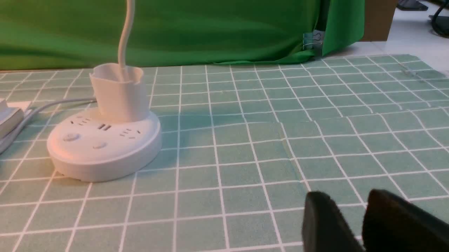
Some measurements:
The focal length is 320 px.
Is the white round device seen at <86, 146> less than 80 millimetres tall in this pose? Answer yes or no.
Yes.
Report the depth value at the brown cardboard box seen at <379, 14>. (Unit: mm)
About 698 millimetres.
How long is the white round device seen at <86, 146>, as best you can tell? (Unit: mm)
About 130 millimetres.
